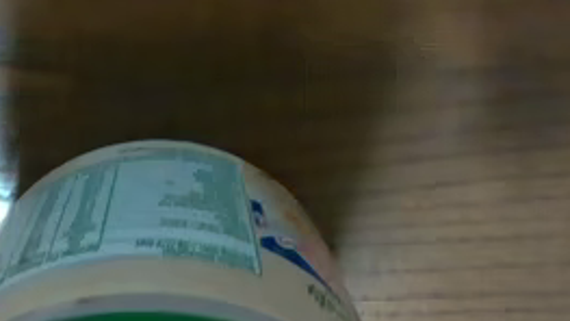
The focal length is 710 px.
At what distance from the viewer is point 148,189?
3.82 inches

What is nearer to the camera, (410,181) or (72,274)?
(72,274)

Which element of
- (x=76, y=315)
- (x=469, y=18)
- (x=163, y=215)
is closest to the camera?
(x=76, y=315)

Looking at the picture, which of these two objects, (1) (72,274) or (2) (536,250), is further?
(2) (536,250)

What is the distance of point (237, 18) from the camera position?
12.3 cm

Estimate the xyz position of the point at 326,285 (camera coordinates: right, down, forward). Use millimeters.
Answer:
(5, 17, 96)

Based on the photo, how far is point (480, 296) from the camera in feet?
0.48

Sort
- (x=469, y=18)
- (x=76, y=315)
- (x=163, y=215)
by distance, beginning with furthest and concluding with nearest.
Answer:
(x=469, y=18) > (x=163, y=215) > (x=76, y=315)

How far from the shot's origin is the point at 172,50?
123 mm

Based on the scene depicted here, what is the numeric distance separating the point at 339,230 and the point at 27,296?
0.246ft

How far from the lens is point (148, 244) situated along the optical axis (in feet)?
0.27

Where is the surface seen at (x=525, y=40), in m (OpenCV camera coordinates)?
(0.040, -0.020, 0.132)

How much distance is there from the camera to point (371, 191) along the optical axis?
0.14 m

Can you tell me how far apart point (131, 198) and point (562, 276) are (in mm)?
94

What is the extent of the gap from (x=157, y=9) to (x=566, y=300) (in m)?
0.10

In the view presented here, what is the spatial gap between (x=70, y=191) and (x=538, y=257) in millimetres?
93

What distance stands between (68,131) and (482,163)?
2.99 inches

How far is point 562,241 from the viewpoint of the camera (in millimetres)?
146

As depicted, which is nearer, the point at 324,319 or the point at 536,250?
the point at 324,319

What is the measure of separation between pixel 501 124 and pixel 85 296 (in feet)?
0.29

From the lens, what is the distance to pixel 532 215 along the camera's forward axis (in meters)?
0.14

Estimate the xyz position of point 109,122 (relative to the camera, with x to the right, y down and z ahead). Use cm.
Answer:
(-3.2, -0.7, 12.5)

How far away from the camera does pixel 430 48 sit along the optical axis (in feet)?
0.42
